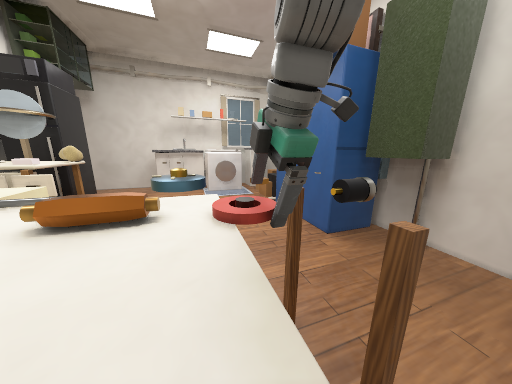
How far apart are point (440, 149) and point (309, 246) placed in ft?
4.375

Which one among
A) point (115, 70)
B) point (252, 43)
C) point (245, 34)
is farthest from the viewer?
point (115, 70)

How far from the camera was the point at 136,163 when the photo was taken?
434.3 cm

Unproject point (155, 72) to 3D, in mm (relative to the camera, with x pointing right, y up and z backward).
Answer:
(-2287, 2720, -4095)

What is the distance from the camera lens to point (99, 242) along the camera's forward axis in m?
0.225

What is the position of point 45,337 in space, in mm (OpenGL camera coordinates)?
(-129, -89, -110)

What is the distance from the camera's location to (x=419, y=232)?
36.4 centimetres

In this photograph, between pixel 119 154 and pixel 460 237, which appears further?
pixel 119 154

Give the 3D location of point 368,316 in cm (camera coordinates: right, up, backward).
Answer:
(62.9, -69.6, -100.6)

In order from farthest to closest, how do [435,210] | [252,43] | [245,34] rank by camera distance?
[252,43] → [245,34] → [435,210]

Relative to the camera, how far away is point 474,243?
58.24 inches

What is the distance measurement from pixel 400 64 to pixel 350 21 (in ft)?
6.338

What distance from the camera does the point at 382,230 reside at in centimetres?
212.5

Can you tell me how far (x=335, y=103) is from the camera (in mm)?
240

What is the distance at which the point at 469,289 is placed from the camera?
121.4 centimetres

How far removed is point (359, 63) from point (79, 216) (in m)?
2.252

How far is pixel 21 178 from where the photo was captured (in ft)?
4.991

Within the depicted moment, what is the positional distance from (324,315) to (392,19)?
233.5 cm

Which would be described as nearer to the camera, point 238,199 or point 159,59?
point 238,199

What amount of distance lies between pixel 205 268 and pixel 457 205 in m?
2.269

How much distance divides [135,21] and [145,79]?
139.7 centimetres

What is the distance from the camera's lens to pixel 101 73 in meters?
3.796
